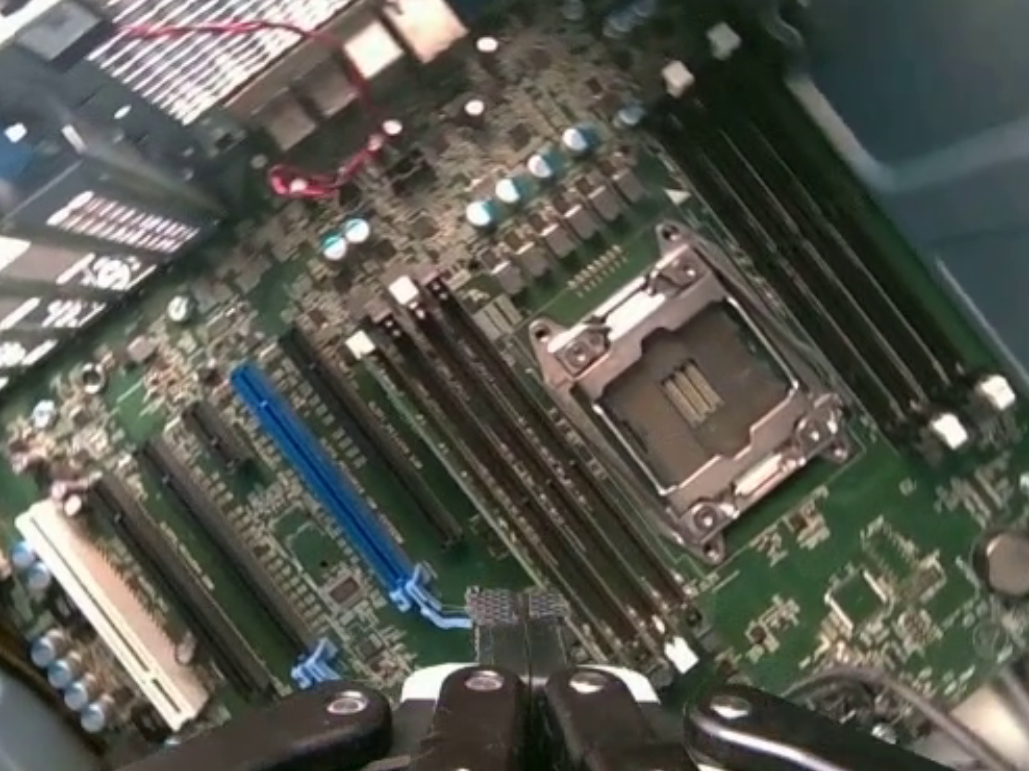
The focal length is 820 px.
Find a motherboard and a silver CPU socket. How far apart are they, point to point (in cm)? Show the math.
Motherboard: pixel (603, 357), depth: about 27.5 cm
Silver CPU socket: pixel (705, 399), depth: about 28.1 cm
Gap across the image: about 3.9 cm
Depth gap = 28.1 - 27.5 = 0.6 cm
Total distance = sqrt(gap across the image^2 + depth gap^2) = sqrt(3.9^2 + 0.6^2) = 3.9 cm
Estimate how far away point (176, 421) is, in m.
0.281
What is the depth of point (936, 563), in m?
0.282
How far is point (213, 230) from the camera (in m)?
0.279
